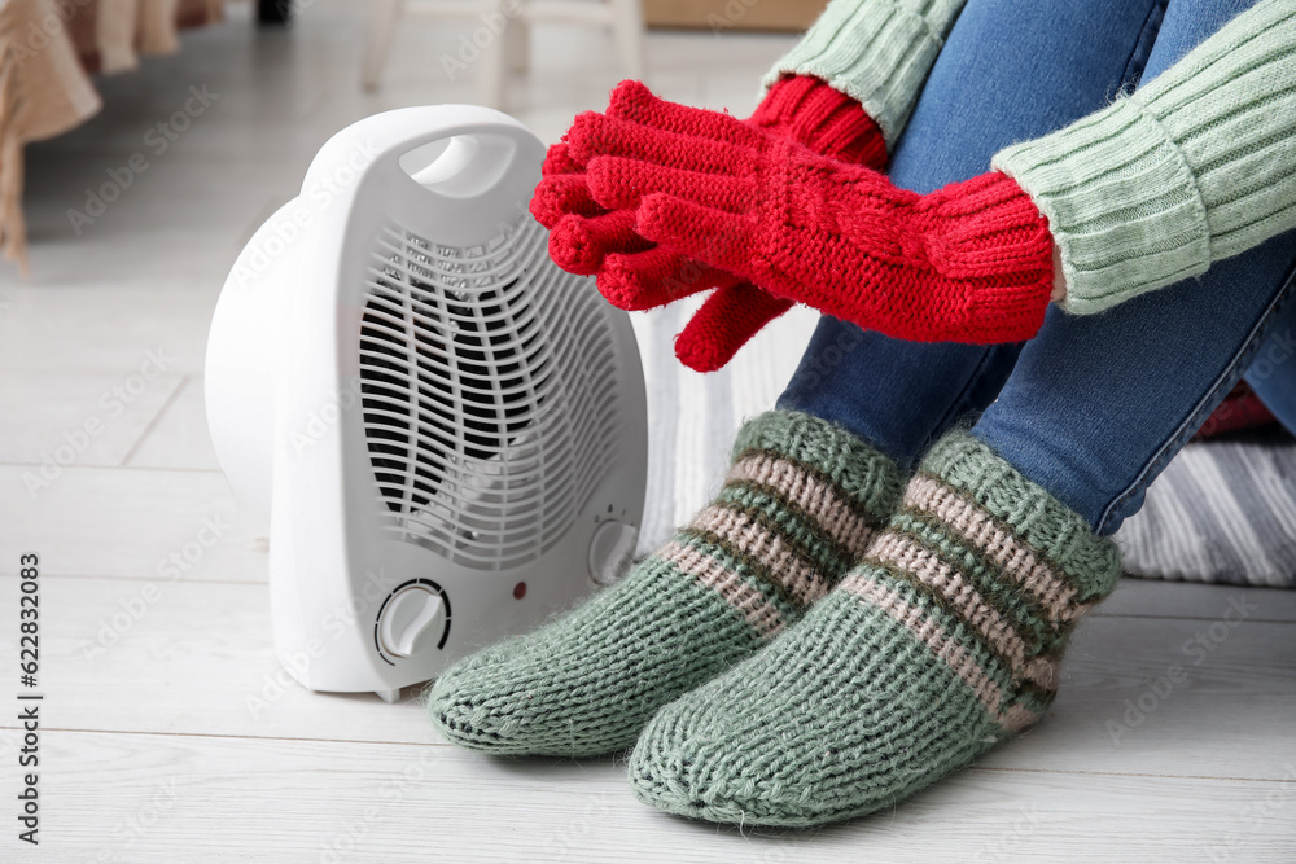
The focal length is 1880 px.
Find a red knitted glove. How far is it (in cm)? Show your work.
Location: (828, 229)
Edges: (572, 152), (1050, 292)
Span in pixels = √((1050 - 572)² + (292 - 152)²) = 498 px
Actual span ≈ 20.7 cm
Distance from the camera = focal length × actual span / span in pixels = 1880 × 20.7 / 498 = 78.1 cm
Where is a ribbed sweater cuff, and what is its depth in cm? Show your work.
Location: (1116, 205)
Edges: (1067, 127), (1165, 283)
Span in pixels = √((1165 - 1067)² + (283 - 127)²) = 184 px
Actual span ≈ 7.5 cm
Distance from the camera = focal length × actual span / span in pixels = 1880 × 7.5 / 184 = 76.6 cm
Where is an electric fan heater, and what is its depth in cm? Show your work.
Location: (424, 406)
Edges: (414, 110), (434, 675)
Span in pixels = √((434 - 414)² + (675 - 110)²) = 565 px
Actual span ≈ 26.6 cm
Distance from the camera = focal length × actual span / span in pixels = 1880 × 26.6 / 565 = 88.5 cm
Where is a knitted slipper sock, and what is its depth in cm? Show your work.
Location: (891, 658)
Edges: (681, 814), (1081, 518)
Span in pixels = √((1081 - 681)² + (814 - 518)²) = 498 px
Actual span ≈ 21.9 cm
Distance from the camera = focal length × actual span / span in pixels = 1880 × 21.9 / 498 = 82.7 cm
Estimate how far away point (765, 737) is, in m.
0.808
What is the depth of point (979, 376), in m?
0.904
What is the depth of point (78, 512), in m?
1.088
